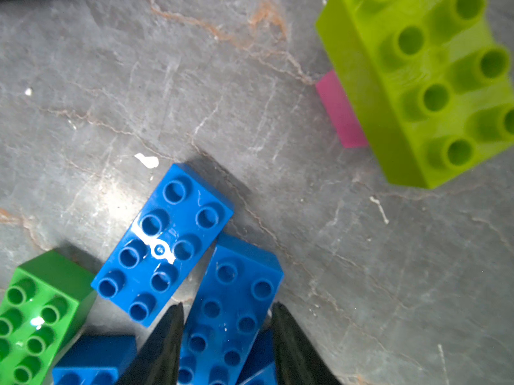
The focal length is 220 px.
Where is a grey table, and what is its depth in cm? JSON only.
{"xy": [58, 99], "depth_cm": 10.4}
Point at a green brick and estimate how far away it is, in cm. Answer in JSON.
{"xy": [25, 317], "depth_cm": 9.8}
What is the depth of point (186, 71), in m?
0.101
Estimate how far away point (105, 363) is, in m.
0.103
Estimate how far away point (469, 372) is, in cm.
11.5
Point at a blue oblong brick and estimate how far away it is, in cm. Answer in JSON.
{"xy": [236, 266], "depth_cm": 9.0}
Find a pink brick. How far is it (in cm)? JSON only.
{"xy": [341, 110], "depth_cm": 9.2}
